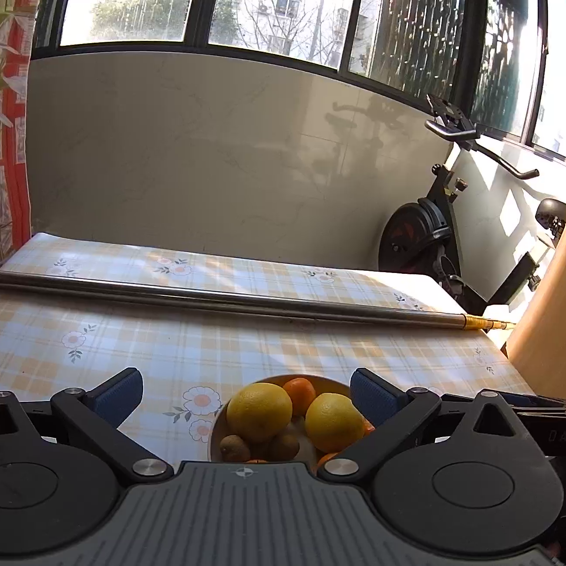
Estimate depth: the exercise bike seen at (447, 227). 1103 mm
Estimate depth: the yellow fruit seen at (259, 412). 267 mm
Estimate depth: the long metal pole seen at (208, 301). 451 mm
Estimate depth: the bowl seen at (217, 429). 273 mm
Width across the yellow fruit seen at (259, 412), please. 62 mm
